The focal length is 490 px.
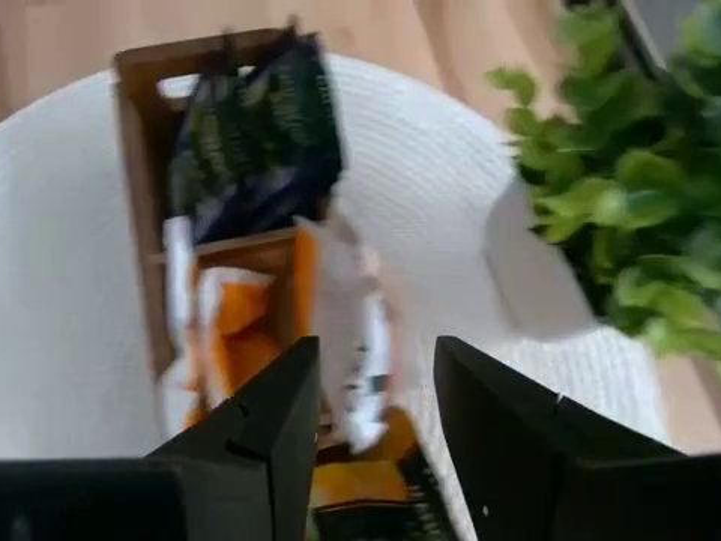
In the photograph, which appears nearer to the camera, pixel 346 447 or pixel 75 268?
pixel 346 447

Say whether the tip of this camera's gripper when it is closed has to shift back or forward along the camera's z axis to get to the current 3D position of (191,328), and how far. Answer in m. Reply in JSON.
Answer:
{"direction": "forward", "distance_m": 0.034}

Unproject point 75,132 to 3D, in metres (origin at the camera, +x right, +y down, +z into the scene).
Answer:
(-0.147, -0.071, 0.245)

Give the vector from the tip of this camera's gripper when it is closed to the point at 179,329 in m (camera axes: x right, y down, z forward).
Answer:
(-0.060, -0.001, 0.033)

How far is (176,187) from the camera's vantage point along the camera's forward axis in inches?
8.04

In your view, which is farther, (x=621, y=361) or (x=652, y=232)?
(x=621, y=361)

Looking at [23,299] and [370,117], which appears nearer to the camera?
[23,299]

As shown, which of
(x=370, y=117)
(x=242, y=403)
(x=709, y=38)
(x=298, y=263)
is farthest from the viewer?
(x=370, y=117)

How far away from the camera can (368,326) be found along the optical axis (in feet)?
0.441

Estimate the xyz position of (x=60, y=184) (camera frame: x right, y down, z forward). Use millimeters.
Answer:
(-149, -43, 235)

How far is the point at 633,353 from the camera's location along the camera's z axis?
0.780 ft

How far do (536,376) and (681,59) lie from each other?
147 mm

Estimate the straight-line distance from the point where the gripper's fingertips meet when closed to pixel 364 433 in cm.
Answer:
4.2

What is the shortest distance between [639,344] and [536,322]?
69 mm

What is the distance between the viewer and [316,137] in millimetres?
172

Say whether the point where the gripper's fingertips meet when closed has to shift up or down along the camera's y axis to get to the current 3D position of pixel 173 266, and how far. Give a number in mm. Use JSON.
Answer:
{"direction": "up", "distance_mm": 20}

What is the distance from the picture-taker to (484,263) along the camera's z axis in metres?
0.245

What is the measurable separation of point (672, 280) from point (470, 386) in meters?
0.082

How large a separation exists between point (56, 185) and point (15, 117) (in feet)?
0.154

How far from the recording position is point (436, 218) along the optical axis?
25.1 centimetres

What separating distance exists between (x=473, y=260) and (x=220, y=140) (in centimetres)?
13.5

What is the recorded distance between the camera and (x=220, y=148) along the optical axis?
6.93 inches

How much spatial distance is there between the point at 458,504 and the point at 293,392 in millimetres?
164

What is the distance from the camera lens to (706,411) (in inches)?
9.18

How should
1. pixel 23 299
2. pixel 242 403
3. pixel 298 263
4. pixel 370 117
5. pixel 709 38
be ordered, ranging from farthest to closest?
pixel 370 117 > pixel 23 299 > pixel 298 263 > pixel 709 38 > pixel 242 403

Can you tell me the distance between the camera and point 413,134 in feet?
0.872

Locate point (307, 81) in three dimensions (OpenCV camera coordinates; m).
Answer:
(-0.020, -0.069, 0.179)
